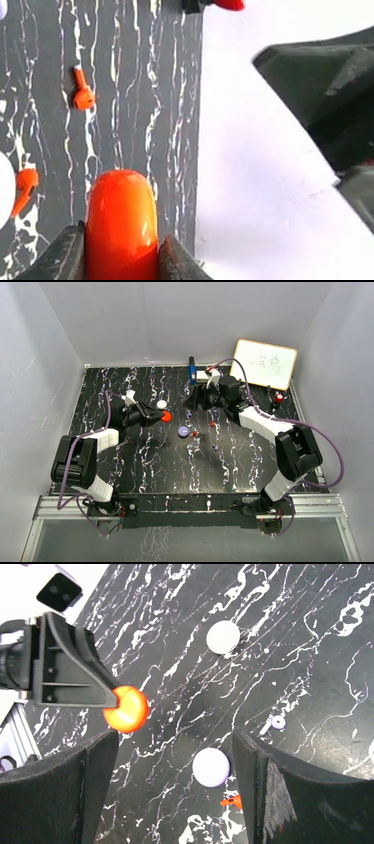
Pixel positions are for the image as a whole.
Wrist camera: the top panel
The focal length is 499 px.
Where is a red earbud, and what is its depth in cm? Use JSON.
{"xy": [24, 185], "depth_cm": 30.9}
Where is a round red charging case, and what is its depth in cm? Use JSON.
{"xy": [122, 247], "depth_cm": 13.2}
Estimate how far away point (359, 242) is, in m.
0.776
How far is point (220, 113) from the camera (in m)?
0.792
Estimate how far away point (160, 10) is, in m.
0.549
